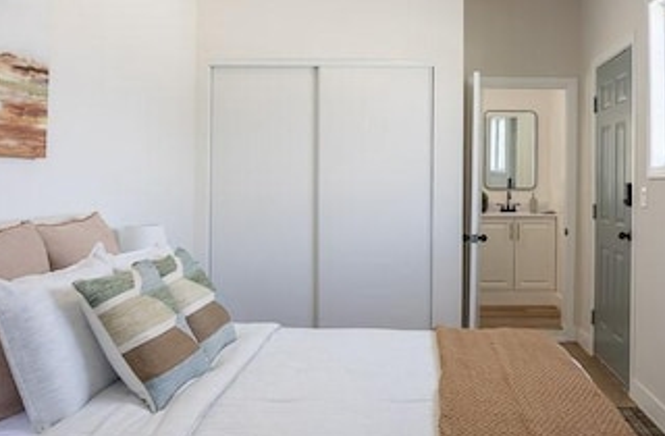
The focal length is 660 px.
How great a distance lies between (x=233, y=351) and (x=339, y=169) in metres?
2.07

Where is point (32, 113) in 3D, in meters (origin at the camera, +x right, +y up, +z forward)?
(-1.10, 0.39, 2.50)

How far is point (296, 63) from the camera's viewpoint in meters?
4.24

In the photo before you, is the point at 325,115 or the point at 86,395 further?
the point at 325,115

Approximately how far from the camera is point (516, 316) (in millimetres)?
5706

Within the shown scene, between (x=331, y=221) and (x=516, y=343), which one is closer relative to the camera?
(x=516, y=343)

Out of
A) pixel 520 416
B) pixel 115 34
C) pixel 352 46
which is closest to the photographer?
pixel 520 416

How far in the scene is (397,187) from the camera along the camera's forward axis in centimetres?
424

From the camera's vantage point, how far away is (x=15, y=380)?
1.85m

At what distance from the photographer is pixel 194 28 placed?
4.29m

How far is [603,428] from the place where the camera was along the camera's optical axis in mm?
1700

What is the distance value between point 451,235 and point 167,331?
2.53 metres

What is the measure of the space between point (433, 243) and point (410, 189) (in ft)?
1.24

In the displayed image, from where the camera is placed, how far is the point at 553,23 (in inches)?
184

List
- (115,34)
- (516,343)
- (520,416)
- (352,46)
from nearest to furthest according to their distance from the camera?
1. (520,416)
2. (516,343)
3. (115,34)
4. (352,46)

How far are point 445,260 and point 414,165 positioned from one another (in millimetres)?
647

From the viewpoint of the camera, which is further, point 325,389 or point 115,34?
point 115,34

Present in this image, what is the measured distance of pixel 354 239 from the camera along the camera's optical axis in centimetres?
431

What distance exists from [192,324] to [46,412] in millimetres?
537

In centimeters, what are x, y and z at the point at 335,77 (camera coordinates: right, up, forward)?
(3, 92, 423)

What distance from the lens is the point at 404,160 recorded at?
13.9 feet

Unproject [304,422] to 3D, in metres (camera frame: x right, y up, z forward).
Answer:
(-0.07, -0.54, 1.82)

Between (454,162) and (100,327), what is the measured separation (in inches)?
108
